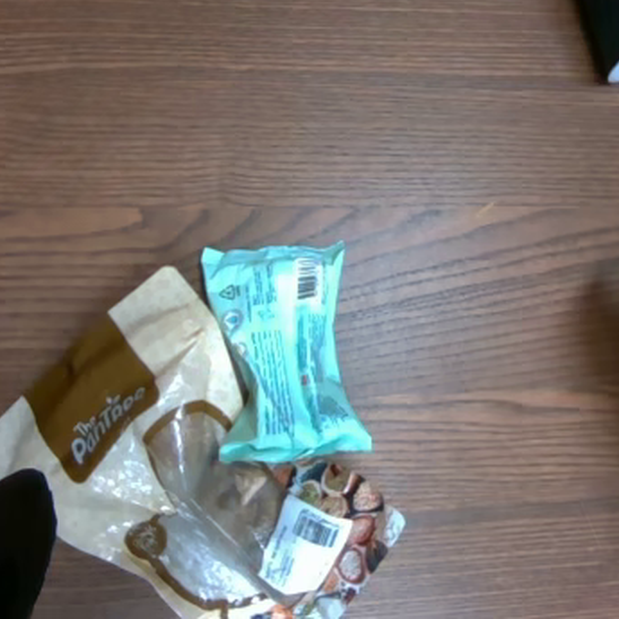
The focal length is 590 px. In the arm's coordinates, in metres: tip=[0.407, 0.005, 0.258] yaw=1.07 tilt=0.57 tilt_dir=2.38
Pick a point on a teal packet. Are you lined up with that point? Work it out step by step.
Teal packet: at (271, 286)
Going straight down, the gripper lands at: (283, 398)
Gap right in the picture ~ -0.007 m
Gap up in the picture ~ 0.063 m
Picture right, in the arm's axes = (cos(yaw), sin(yaw)) = (cos(1.07), sin(1.07)) = (0.480, 0.877)
Picture up, in the arm's axes = (-sin(yaw), cos(yaw)) = (-0.877, 0.480)
Move = gap right * picture right + gap up * picture up = -0.007 * (0.480, 0.877) + 0.063 * (-0.877, 0.480) = (-0.059, 0.024) m
Goal = tip + move = (0.407, 0.005) + (-0.059, 0.024) = (0.348, 0.029) m
Length of the move = sqrt((-0.059)**2 + 0.024**2) = 0.064 m
Lined up (within 0.02 m)? 0.064 >= 0.02, so no
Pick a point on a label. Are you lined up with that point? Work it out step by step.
Label: at (307, 540)
Going straight down, the gripper lands at: (283, 398)
Gap right in the picture ~ 0.013 m
Gap up in the picture ~ -0.072 m
Picture right, in the arm's axes = (cos(yaw), sin(yaw)) = (cos(1.07), sin(1.07)) = (0.480, 0.877)
Picture up, in the arm's axes = (-sin(yaw), cos(yaw)) = (-0.877, 0.480)
Move = gap right * picture right + gap up * picture up = 0.013 * (0.480, 0.877) + (-0.072) * (-0.877, 0.480) = (0.069, -0.023) m
Goal = tip + move = (0.407, 0.005) + (0.069, -0.023) = (0.476, -0.018) m
Length of the move = sqrt(0.069**2 + (-0.023)**2) = 0.073 m
Lined up (within 0.02 m)? 0.073 >= 0.02, so no
